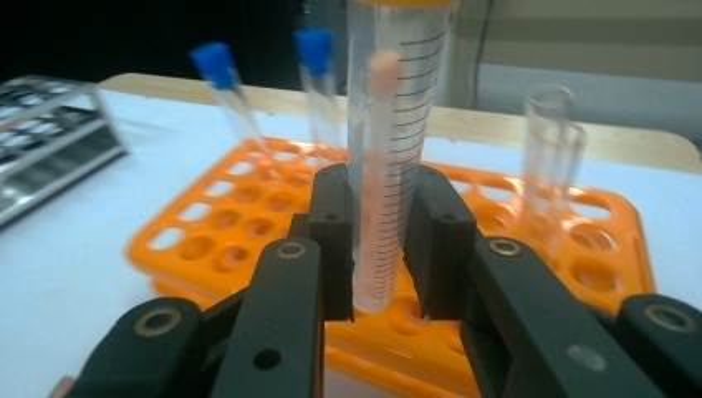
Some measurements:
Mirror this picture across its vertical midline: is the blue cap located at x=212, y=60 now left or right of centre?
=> right
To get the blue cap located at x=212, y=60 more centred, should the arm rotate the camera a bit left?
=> yes
